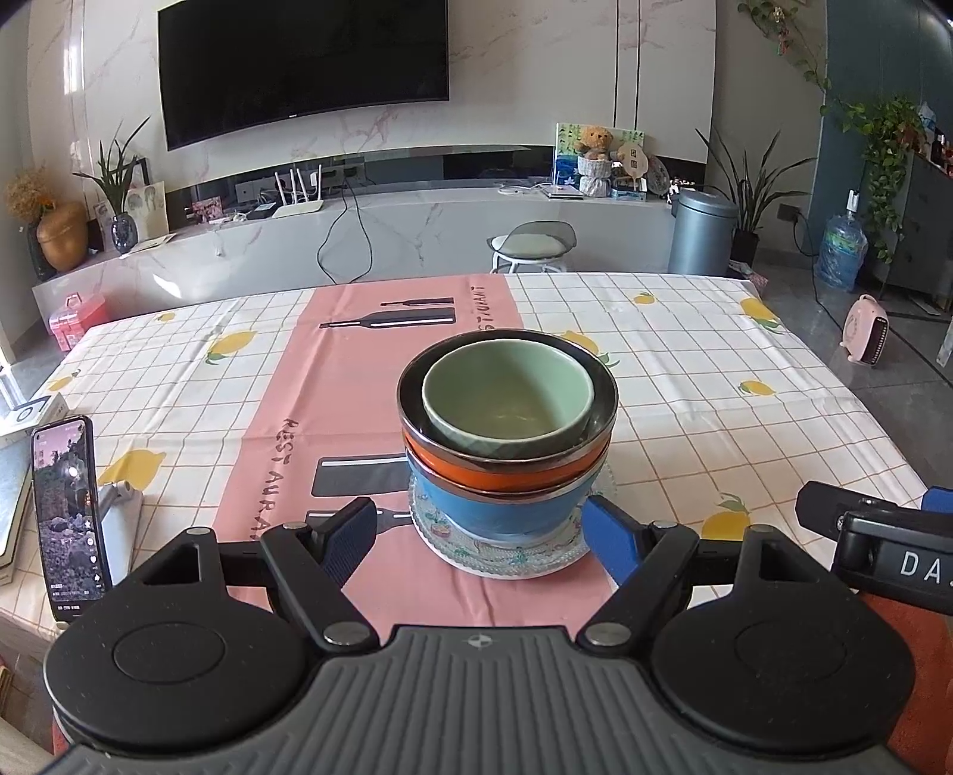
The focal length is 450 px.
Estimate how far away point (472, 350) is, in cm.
28.0
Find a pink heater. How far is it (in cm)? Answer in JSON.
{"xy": [858, 340], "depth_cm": 119.5}
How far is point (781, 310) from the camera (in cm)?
152.2
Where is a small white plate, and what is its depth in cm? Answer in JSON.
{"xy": [451, 545], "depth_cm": 27.1}
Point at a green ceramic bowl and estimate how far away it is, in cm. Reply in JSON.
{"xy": [504, 399], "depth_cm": 28.9}
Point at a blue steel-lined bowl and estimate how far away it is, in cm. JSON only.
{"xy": [504, 520], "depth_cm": 23.9}
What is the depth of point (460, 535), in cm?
27.6
